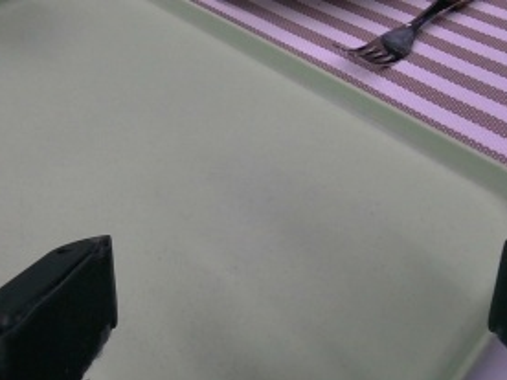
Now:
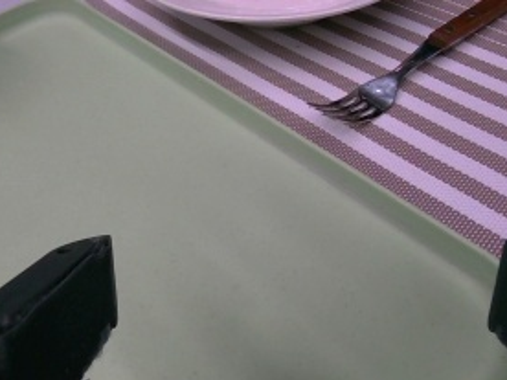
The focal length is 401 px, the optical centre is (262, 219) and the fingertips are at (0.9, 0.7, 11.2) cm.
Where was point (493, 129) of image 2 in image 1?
[505, 73]
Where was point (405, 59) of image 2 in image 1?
[419, 14]
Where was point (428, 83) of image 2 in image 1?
[443, 34]
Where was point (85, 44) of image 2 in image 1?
[116, 1]
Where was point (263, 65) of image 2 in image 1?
[286, 19]
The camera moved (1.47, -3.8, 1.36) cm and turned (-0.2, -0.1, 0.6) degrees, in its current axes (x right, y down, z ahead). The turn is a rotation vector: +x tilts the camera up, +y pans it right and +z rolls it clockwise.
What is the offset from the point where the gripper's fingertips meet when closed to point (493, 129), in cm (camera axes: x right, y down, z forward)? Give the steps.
Same point in image 1: (505, 73)
Lens distortion: small
Corrected for the turn = (505, 73) rotated by (0.2, 0.1, -0.6) degrees = (505, 69)
Shift in y = 69 - 129 = -60 px
Pixels from centre = 69 - 219 = -150 px
Depth = (focal length * move down - pixels from centre * move ahead) / shift = (401 * (-3.8) - (-150) * 1.36) / (-60) = (-1523.8 - (-204)) / (-60) = -1319.8 / (-60) = 22.0 cm
Right of the camera = (x - centre x) * depth / focal length = (493 - 262) * 22.0 / 401 = 12.7 cm
Down from the camera = (y - centre y) * depth / focal length = (129 - 219) * 22.0 / 401 = -4.9 cm
Offset = (right, down, depth) - fingertips = (12.7, -4.9, 22.0) - (0.9, 0.7, 11.2) = (11.8, -5.6, 10.8) cm
Between the fingers? no
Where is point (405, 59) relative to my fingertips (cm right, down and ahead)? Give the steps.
Same point in image 1: (419, 14)
Lens distortion: small
Corrected for the turn = (419, 14) rotated by (0.2, 0.1, -0.6) degrees = (418, 10)
Shift in y = 10 - 59 = -49 px
Pixels from centre = 10 - 219 = -209 px
Depth = (focal length * move down - pixels from centre * move ahead) / shift = (401 * (-3.8) - (-209) * 1.36) / (-49) = (-1523.8 - (-284.24)) / (-49) = -1239.56 / (-49) = 25.3 cm
Right of the camera = (x - centre x) * depth / focal length = (405 - 262) * 25.3 / 401 = 9.0 cm
Down from the camera = (y - centre y) * depth / focal length = (59 - 219) * 25.3 / 401 = -10.1 cm
Offset = (right, down, depth) - fingertips = (9.0, -10.1, 25.3) - (0.9, 0.7, 11.2) = (8.1, -10.8, 14.1) cm
Between the fingers? no
